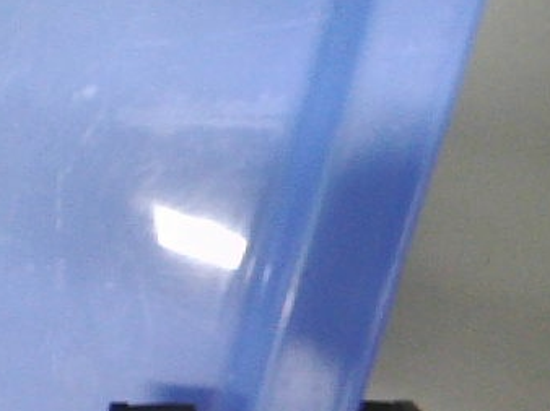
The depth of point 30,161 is 13.9 cm.
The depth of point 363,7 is 11.7 cm.
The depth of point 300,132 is 13.5 cm.
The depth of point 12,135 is 13.8 cm.
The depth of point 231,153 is 13.6 cm.
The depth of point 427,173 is 10.4 cm.
